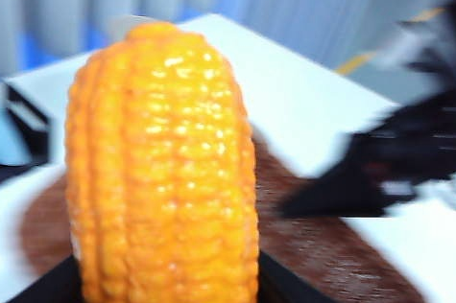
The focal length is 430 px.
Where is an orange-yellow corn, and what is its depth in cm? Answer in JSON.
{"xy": [161, 217], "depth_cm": 9.1}
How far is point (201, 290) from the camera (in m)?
0.092
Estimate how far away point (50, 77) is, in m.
0.806
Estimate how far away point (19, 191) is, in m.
0.593
